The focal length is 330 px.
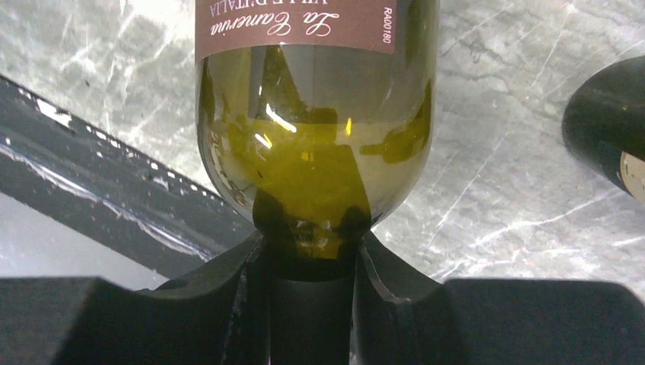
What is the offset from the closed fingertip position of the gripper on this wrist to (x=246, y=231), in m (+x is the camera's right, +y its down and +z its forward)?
(-0.068, 0.027, 0.150)

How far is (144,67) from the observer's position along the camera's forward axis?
252mm

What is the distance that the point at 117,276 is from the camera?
1.142ft

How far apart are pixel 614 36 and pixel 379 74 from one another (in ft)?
0.687

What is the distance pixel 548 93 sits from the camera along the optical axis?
8.52 inches

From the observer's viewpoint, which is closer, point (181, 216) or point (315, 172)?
point (315, 172)

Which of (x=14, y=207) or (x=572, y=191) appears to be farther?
(x=14, y=207)

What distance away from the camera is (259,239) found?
11.1 cm

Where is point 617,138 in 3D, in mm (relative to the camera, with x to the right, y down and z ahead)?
(148, -22, 167)

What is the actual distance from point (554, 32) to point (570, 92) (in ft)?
0.133

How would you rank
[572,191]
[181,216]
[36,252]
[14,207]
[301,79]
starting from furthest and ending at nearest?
[36,252] → [14,207] → [181,216] → [572,191] → [301,79]

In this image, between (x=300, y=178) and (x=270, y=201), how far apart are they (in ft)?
0.044

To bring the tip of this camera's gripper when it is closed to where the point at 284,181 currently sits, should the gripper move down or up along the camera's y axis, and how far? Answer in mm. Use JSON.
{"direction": "up", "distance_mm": 19}

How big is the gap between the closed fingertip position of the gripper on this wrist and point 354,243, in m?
0.045

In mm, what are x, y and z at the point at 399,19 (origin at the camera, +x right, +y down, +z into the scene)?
(17, -39, 79)

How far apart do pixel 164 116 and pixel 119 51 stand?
57 millimetres

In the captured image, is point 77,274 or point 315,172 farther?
point 77,274

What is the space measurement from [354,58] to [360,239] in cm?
6.0

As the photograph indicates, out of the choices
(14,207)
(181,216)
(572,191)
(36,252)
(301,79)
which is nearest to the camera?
(301,79)

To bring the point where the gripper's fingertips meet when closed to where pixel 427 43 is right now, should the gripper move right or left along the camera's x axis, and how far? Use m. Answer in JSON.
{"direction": "right", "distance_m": 0.033}

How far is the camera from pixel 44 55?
0.261 m

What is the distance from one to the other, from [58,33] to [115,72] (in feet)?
0.162

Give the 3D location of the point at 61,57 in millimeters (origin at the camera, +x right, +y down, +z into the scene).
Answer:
(-212, -98, 259)

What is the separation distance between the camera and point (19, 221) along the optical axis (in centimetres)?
33.6

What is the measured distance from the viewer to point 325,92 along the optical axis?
7.7 cm

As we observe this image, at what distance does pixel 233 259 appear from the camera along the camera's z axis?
0.304 feet

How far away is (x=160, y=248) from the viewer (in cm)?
32.1
